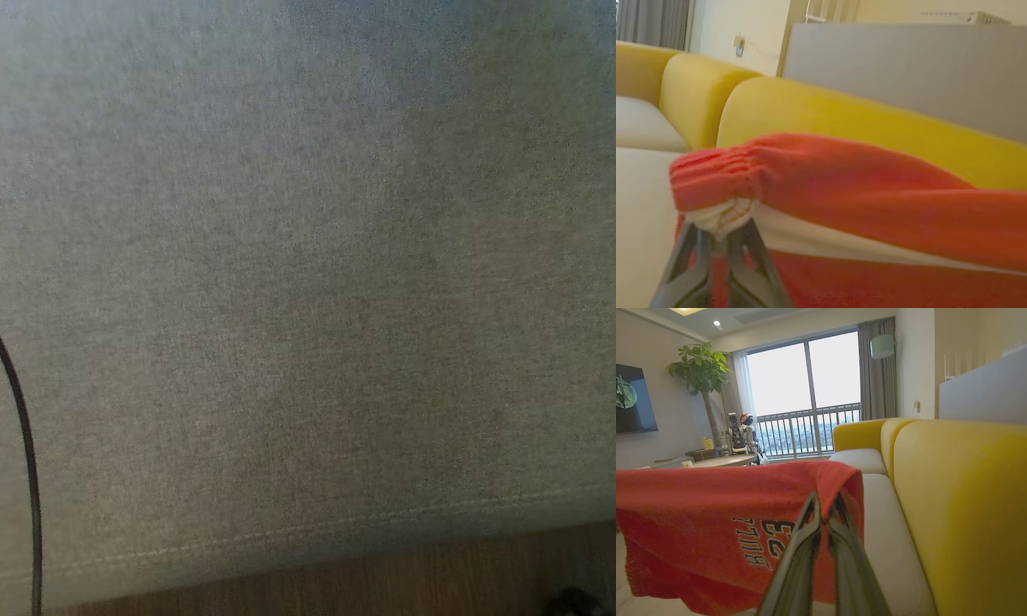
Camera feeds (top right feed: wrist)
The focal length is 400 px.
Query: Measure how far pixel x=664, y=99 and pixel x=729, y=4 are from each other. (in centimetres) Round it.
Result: 63 centimetres
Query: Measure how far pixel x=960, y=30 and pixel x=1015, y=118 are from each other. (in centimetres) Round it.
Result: 24 centimetres
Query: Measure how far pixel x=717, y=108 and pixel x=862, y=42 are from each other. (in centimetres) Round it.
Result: 53 centimetres
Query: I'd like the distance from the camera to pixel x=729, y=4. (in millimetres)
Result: 2105 millimetres
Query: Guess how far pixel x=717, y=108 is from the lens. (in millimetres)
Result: 1387 millimetres
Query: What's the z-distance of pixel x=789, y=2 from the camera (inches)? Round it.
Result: 62 inches
